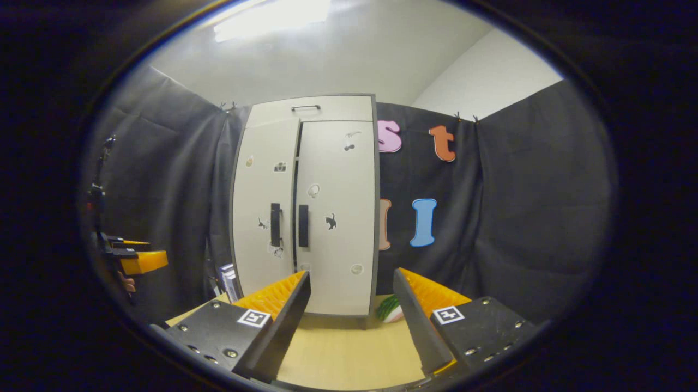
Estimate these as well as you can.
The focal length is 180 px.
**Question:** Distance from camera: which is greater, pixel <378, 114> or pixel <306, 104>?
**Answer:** pixel <378, 114>

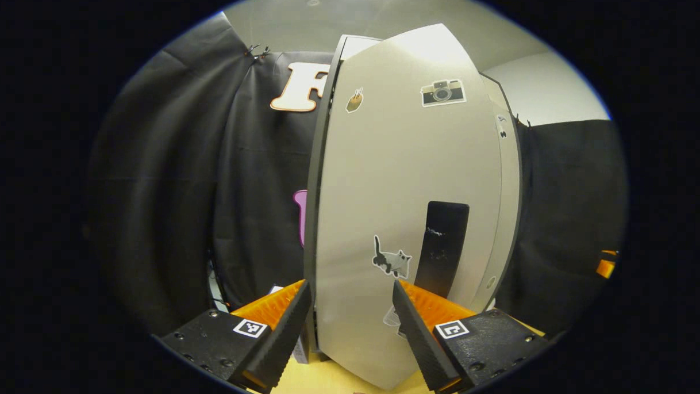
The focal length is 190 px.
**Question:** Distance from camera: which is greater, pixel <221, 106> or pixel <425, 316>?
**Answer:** pixel <221, 106>

